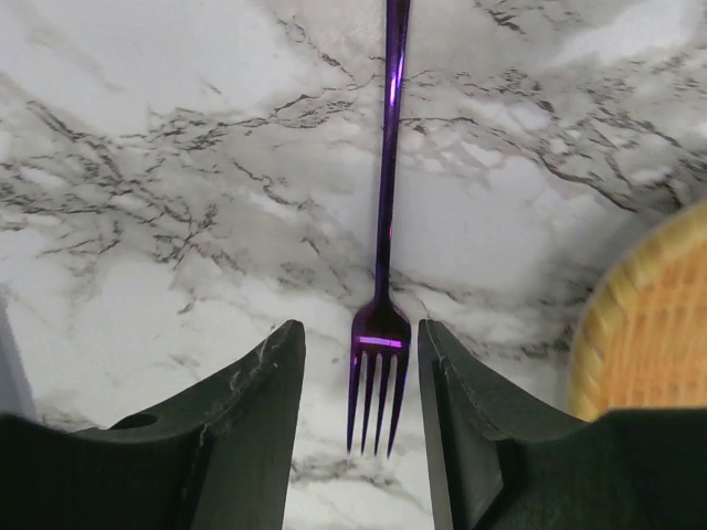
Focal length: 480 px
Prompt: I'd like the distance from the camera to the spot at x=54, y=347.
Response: 230mm.

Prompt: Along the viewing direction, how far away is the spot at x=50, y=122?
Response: 187mm.

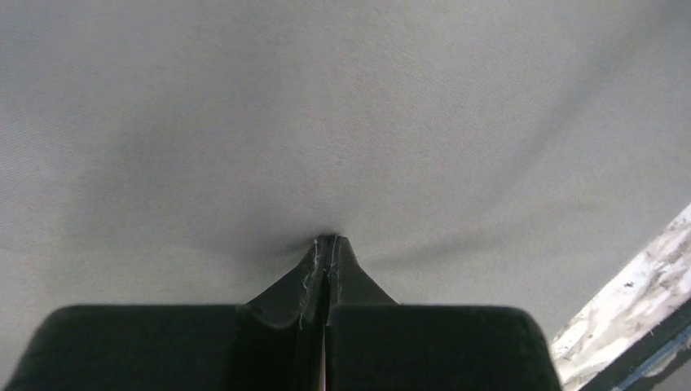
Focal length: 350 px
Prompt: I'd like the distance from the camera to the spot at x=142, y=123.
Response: 109mm.

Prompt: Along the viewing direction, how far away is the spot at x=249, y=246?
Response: 141mm.

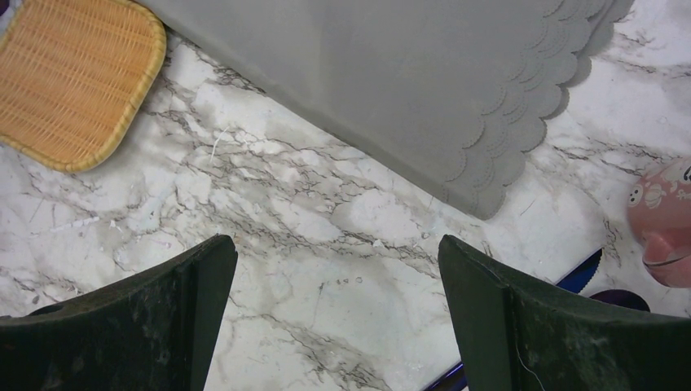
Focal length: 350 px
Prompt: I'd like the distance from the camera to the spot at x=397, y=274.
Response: 320mm.

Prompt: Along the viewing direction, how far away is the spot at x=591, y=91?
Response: 320mm.

